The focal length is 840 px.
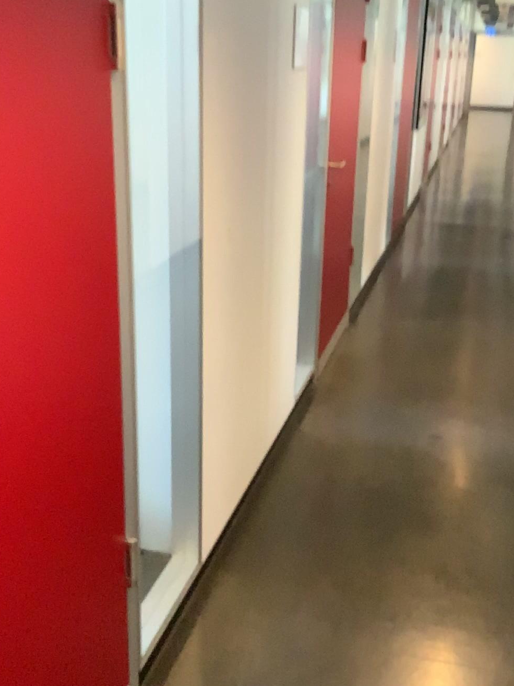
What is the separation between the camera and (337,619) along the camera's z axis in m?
2.43

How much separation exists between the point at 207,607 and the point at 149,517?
64 cm

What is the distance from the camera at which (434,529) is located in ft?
9.52

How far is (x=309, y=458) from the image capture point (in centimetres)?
338

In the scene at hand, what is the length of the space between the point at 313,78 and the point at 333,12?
1.08 feet

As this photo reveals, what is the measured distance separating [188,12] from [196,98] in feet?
0.64

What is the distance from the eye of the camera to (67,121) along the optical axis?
143 centimetres

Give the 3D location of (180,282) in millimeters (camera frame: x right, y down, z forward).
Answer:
(-181, -143, 1995)

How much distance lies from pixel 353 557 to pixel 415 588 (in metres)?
0.24

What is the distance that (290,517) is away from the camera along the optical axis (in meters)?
2.96

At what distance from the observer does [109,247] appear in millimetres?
1670

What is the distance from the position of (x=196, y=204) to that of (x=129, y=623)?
998 millimetres

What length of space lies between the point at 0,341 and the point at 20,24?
474 millimetres

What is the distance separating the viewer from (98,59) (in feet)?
5.04

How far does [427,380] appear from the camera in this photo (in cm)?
422

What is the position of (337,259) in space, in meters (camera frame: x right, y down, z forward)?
(0.41, -0.43, 4.26)

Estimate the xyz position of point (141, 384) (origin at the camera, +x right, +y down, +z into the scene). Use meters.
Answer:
(-0.25, 0.09, 1.86)

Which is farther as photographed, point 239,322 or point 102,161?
point 239,322

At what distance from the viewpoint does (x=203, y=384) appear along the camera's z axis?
229 centimetres
